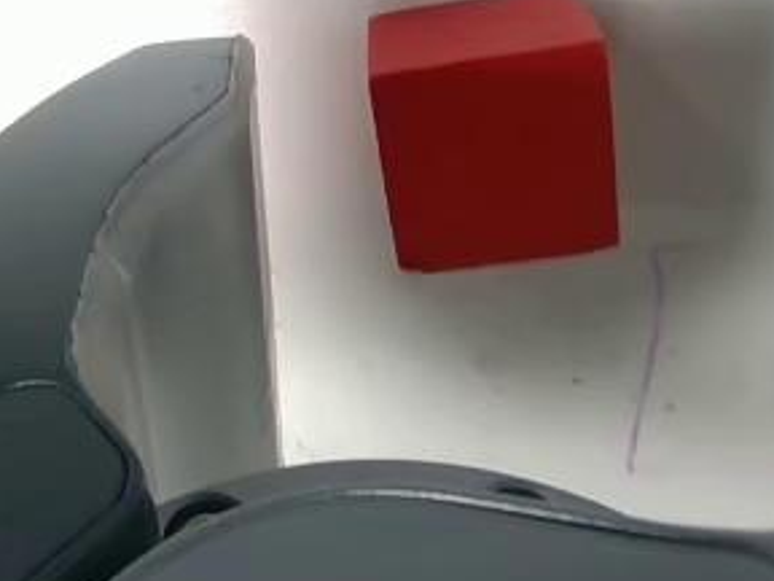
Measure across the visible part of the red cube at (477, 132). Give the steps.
Real span: about 4.0 cm
Edge pixels: (381, 148), (612, 112)
Apparent span = sqrt((612 - 381)^2 + (148 - 112)^2) = 234 px
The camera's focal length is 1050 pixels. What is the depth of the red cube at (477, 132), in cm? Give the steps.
Distance = focal length * real span / apparent span = 1050 * 4.0 / 234 = 17.9 cm
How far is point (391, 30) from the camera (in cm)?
20.2
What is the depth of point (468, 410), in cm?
25.1
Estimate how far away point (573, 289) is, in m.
0.235
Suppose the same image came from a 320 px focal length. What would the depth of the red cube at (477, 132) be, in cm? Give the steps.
Distance = focal length * real span / apparent span = 320 * 4.0 / 234 = 5.5 cm
